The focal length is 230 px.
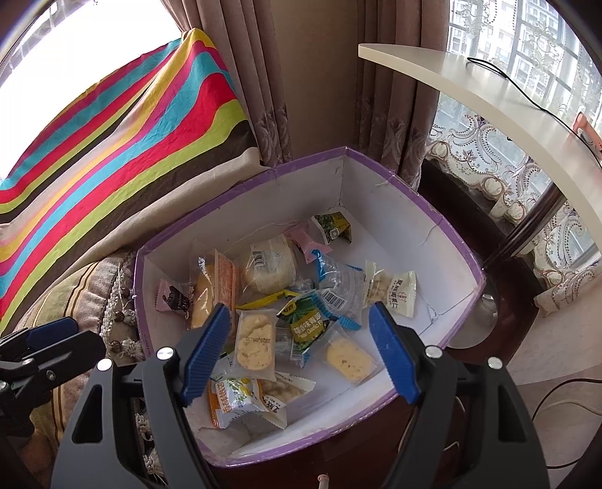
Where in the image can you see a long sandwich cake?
(215, 297)

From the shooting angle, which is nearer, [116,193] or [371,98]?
[116,193]

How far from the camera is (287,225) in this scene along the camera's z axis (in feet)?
1.136

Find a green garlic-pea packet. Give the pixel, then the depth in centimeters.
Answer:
(307, 327), 24.0 centimeters

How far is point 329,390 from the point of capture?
23.1 cm

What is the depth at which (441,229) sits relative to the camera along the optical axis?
21.6cm

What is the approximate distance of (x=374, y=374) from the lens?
0.753 feet

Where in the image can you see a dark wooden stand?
[339, 451]

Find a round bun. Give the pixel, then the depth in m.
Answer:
(269, 269), 0.269 m

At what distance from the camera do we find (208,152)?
0.258m

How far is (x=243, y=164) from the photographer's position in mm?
239

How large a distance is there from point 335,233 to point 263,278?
11.4 centimetres

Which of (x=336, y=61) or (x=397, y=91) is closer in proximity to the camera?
(x=397, y=91)

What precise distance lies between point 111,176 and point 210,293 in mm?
270

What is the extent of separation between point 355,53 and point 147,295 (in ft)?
2.876

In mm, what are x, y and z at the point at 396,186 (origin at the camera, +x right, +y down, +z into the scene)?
(113, -73, 251)

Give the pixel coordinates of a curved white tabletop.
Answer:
(489, 90)

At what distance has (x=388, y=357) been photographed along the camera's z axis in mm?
84

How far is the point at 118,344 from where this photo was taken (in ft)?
0.454

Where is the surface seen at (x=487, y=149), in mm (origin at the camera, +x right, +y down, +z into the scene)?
(723, -381, 616)

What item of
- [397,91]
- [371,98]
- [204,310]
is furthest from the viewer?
[371,98]

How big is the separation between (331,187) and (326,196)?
17mm

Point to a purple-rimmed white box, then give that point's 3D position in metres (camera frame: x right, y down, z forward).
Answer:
[433, 211], at (0.143, -0.039, 0.218)
